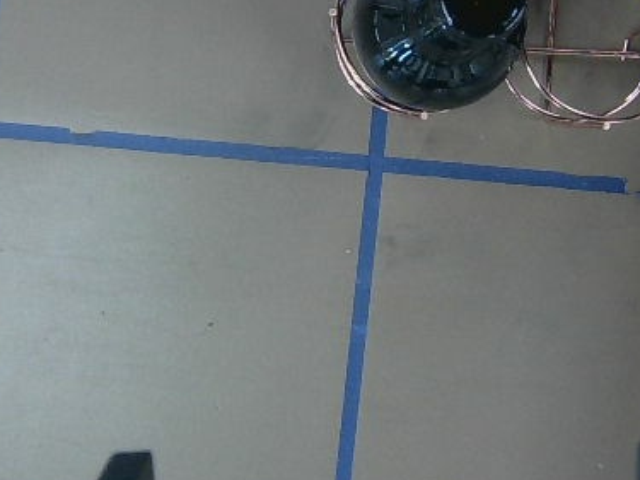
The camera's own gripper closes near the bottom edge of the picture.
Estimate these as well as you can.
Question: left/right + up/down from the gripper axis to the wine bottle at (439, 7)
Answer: It's 1.9 centimeters to the right and 10.1 centimeters up in the gripper's frame.

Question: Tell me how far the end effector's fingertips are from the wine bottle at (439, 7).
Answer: About 13.0 centimeters straight-line.

